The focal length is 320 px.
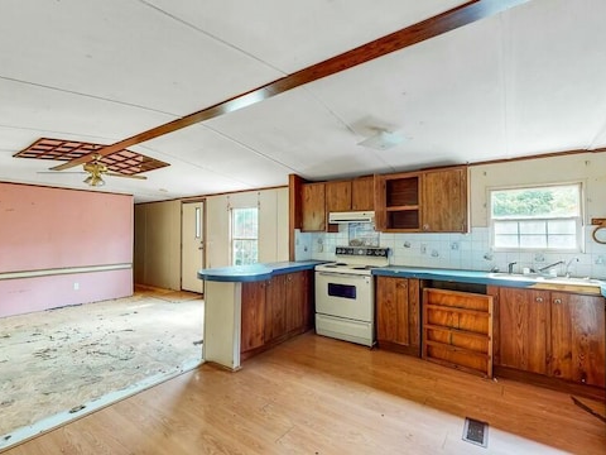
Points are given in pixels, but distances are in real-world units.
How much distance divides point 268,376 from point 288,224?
2649mm

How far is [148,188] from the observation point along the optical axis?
6.40 meters

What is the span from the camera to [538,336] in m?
2.91

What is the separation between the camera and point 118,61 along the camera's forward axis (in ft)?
6.66

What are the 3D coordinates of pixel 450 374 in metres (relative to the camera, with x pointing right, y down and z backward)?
(1.42, 1.42, -3.13)

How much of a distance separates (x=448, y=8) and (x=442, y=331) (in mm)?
2874

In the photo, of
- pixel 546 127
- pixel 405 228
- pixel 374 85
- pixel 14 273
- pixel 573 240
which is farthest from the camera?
pixel 14 273

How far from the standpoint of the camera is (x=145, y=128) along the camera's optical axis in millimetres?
3274

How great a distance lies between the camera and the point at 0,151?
375 cm

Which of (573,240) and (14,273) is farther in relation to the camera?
(14,273)

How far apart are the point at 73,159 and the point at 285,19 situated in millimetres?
4216

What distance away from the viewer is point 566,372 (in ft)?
9.18

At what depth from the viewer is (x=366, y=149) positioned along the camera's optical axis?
364cm

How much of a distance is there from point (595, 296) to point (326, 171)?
3025 millimetres

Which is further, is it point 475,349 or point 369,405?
point 475,349

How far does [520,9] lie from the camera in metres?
1.63

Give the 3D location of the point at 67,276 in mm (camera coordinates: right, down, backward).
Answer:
(-4443, 917, -5889)

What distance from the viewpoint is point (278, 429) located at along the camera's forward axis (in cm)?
225

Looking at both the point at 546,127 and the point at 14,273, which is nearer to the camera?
the point at 546,127

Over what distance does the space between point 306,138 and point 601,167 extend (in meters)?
2.89

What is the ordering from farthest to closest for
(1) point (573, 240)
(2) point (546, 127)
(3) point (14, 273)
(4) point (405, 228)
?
(3) point (14, 273), (4) point (405, 228), (1) point (573, 240), (2) point (546, 127)

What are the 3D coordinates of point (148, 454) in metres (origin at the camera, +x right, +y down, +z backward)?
(-0.97, 1.42, -1.97)

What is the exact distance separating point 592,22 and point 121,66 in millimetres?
2706
